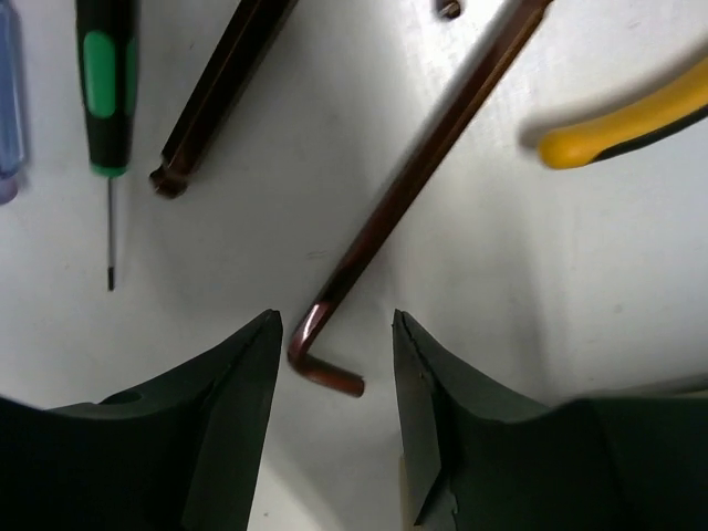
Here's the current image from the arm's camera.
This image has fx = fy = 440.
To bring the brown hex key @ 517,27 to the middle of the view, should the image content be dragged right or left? left
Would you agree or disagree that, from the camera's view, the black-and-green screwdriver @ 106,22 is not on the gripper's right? agree
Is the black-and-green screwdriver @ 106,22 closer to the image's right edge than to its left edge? no
